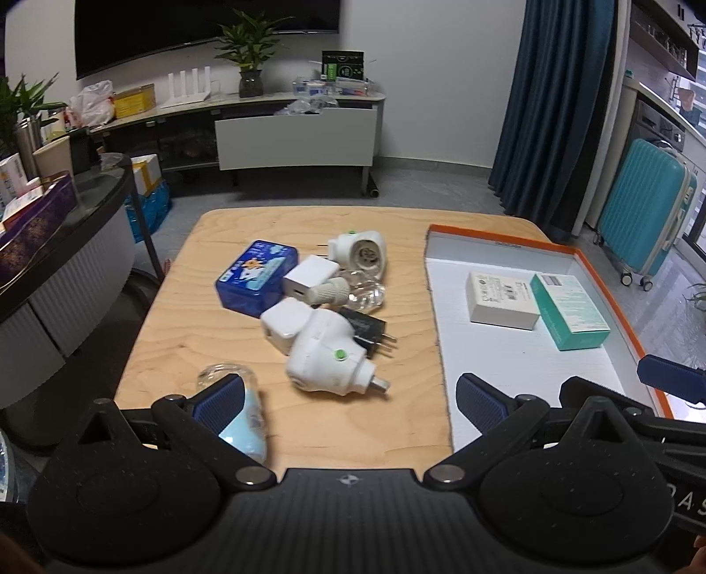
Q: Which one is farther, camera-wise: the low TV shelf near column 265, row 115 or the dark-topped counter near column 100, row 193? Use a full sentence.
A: Of the low TV shelf near column 265, row 115 and the dark-topped counter near column 100, row 193, the one farther from the camera is the low TV shelf.
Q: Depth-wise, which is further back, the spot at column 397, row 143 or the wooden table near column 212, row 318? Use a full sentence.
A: Between the spot at column 397, row 143 and the wooden table near column 212, row 318, the object deeper in the scene is the spot at column 397, row 143.
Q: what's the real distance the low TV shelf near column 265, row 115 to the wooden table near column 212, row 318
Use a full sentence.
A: distance from the low TV shelf near column 265, row 115 to the wooden table near column 212, row 318 is roughly 1051 mm
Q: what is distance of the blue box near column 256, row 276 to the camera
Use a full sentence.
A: The blue box near column 256, row 276 lies at roughly 319 mm from the camera.
